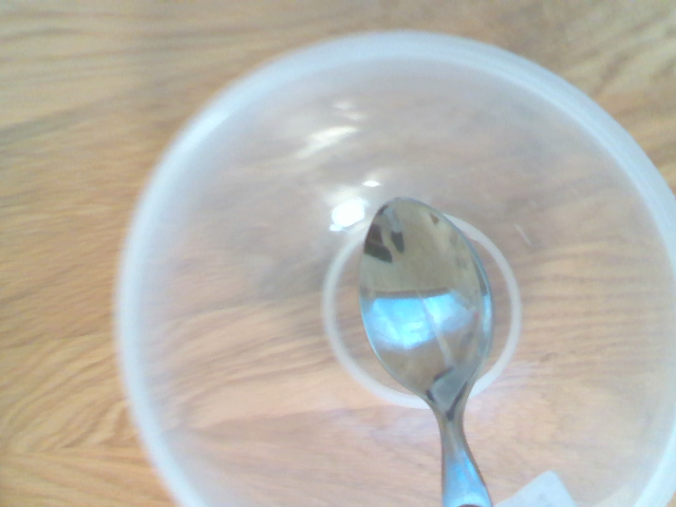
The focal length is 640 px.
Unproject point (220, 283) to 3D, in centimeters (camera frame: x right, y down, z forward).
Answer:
(-5.0, 1.5, 27.0)

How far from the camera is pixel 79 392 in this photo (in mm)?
290

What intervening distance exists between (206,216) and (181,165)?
0.024m

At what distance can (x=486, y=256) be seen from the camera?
0.246 meters

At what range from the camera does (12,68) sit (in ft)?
0.947

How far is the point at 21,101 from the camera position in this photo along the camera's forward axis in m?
0.289

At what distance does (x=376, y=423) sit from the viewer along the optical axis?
0.848 feet

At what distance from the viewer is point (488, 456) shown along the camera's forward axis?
9.78 inches

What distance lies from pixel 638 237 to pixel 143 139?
7.90 inches

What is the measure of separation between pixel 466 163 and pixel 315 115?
0.207 feet

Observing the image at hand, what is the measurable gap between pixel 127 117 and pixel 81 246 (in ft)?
0.199

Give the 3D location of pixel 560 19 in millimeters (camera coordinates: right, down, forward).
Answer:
(80, -83, 234)

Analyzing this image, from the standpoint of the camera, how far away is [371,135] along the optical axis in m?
0.254

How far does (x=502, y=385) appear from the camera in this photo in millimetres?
246

